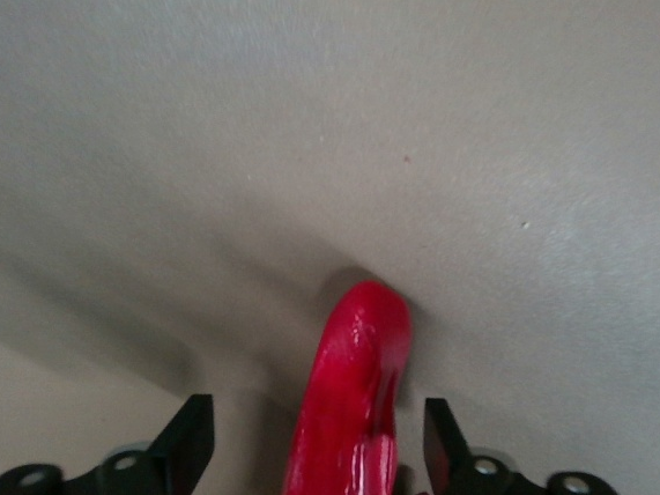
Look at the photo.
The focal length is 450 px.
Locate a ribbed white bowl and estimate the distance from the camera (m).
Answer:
I can't answer that: there isn't a ribbed white bowl in the photo.
Quick one: depth of the chili? Measure in m.
Answer:
approx. 0.129 m
